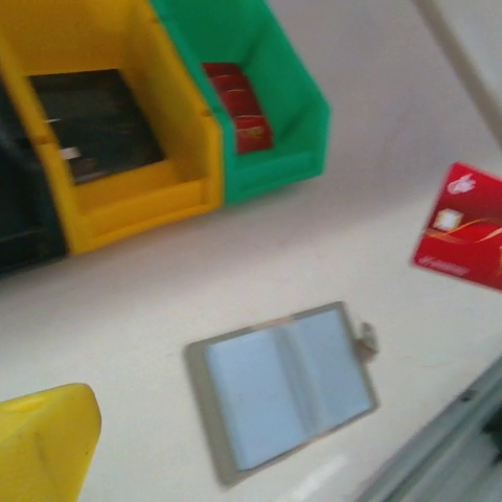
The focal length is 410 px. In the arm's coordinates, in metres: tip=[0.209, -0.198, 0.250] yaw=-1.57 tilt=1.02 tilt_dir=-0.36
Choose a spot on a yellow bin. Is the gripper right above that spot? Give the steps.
Yellow bin: pixel (35, 37)
Where the gripper would land: (131, 440)
Error right in the image ≈ -0.122 m
Error up in the image ≈ 0.266 m
Image right, in the arm's axes = (cos(yaw), sin(yaw)) = (cos(-1.57), sin(-1.57)) = (0.001, -1.000)
Image up, in the arm's axes = (-sin(yaw), cos(yaw)) = (1.000, 0.001)
Move = error right · image right + error up · image up = -0.122 · (0.001, -1.000) + 0.266 · (1.000, 0.001) = (0.266, 0.122) m
Goal = tip + move = (0.209, -0.198) + (0.266, 0.122) = (0.475, -0.076) m
Distance to move = √(0.266² + 0.122²) = 0.293 m
Lined up (within 0.02 m)? 0.293 ≥ 0.02, so no
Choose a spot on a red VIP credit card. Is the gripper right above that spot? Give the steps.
Red VIP credit card: pixel (485, 225)
Where the gripper would land: (131, 440)
Error right in the image ≈ 0.119 m
Error up in the image ≈ 0.092 m
Image right, in the arm's axes = (cos(yaw), sin(yaw)) = (cos(-1.57), sin(-1.57)) = (0.001, -1.000)
Image up, in the arm's axes = (-sin(yaw), cos(yaw)) = (1.000, 0.001)
Move = error right · image right + error up · image up = 0.119 · (0.001, -1.000) + 0.092 · (1.000, 0.001) = (0.092, -0.119) m
Goal = tip + move = (0.209, -0.198) + (0.092, -0.119) = (0.301, -0.317) m
Distance to move = √(0.092² + (-0.119)²) = 0.150 m
Lined up (within 0.02 m)? 0.150 ≥ 0.02, so no
